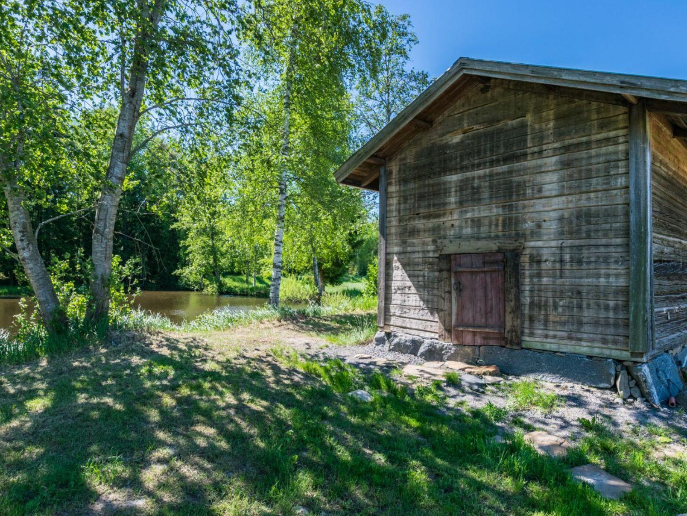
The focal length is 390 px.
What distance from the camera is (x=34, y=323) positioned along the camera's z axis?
7.81 metres

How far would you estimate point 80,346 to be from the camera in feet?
22.8

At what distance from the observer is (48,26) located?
6.44 metres

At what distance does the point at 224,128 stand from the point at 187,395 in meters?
6.13

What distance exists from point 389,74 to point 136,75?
11873 millimetres

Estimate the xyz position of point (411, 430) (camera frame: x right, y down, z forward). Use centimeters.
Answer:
(77, 194, 438)

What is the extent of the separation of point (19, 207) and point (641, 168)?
32.5 ft

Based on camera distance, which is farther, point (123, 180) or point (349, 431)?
point (123, 180)

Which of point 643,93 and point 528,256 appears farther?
point 528,256

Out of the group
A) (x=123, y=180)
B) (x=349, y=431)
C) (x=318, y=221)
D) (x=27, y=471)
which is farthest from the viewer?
(x=318, y=221)

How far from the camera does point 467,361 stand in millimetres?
6988

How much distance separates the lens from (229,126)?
8.52 metres

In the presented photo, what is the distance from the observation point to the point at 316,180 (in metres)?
13.1

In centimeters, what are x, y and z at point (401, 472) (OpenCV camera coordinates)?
(51, 189, 343)

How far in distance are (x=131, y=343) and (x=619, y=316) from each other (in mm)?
8125

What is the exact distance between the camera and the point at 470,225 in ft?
23.4

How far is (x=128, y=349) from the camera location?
269 inches

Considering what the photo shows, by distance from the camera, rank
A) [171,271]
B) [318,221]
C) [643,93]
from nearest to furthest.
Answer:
[643,93], [318,221], [171,271]

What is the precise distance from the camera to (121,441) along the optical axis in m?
3.62

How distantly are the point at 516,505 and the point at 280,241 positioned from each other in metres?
10.5

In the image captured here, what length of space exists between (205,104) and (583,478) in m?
8.66

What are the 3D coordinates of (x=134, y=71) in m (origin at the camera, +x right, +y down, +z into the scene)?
(-3.99, -3.56, 7.48)

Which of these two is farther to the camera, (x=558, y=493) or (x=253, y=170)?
(x=253, y=170)
